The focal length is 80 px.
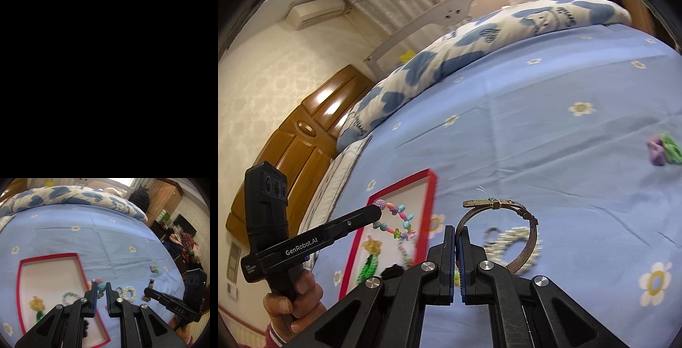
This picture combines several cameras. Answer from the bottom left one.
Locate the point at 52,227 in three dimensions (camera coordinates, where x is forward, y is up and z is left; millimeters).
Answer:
(327, 189, 248)

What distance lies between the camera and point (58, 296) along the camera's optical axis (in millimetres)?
187

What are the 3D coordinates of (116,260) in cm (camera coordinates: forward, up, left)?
(34.2, 1.8, -6.2)

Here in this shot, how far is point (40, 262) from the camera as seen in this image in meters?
0.215

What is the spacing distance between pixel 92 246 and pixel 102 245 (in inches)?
2.04

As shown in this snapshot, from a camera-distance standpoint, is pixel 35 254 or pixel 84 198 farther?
pixel 84 198

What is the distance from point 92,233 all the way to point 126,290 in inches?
12.16

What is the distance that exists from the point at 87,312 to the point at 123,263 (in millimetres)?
304

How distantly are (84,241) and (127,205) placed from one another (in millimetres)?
883

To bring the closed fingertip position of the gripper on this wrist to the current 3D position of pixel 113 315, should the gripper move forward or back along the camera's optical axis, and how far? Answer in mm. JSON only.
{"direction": "back", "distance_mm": 64}

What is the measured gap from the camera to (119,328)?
0.180m

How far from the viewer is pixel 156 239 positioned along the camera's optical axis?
0.766 metres

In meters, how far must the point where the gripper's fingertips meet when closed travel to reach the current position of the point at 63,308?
0.074

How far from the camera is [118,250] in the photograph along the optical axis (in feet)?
1.265

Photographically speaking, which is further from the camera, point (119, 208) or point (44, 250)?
point (119, 208)

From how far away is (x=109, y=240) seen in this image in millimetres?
408

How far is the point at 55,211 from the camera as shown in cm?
42.2

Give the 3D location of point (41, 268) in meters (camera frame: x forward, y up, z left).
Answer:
(0.210, -0.013, 0.191)

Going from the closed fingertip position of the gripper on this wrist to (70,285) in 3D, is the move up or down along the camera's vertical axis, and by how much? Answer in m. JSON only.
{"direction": "down", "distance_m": 0.026}

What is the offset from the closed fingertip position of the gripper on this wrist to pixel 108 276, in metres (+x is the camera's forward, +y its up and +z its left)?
(0.154, -0.008, -0.027)

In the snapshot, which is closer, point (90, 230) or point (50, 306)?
point (50, 306)

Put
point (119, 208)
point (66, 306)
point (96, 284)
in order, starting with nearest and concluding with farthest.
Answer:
point (66, 306) → point (96, 284) → point (119, 208)

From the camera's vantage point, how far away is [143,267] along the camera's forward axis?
38.5cm

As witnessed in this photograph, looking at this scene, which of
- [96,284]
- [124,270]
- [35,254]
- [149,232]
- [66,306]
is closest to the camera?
[66,306]

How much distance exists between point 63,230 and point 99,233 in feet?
0.625

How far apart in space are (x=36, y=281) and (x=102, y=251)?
280 millimetres

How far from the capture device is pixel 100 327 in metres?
0.167
